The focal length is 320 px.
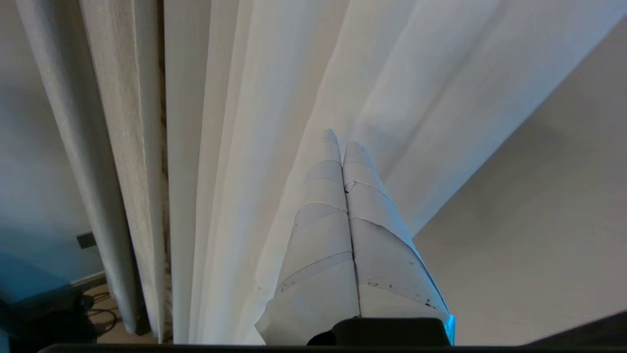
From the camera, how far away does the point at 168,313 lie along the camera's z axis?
2.544 ft

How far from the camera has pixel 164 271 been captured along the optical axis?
0.601 meters

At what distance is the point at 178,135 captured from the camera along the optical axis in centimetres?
35.0

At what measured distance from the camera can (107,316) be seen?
3.476 feet

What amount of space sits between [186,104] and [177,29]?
0.075m

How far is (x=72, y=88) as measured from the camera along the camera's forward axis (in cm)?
41.9

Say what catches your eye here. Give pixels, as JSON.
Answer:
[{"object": "thicker drape", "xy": [122, 146]}, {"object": "sheer curtains", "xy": [275, 146]}]

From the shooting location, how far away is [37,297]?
99.1 centimetres

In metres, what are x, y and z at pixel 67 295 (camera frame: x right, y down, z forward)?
(-0.820, 0.382, 1.032)

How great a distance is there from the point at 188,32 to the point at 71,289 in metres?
1.154

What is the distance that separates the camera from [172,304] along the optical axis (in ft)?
2.324

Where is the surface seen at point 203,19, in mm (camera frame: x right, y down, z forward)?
(-95, -133, 264)

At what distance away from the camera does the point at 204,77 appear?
302mm
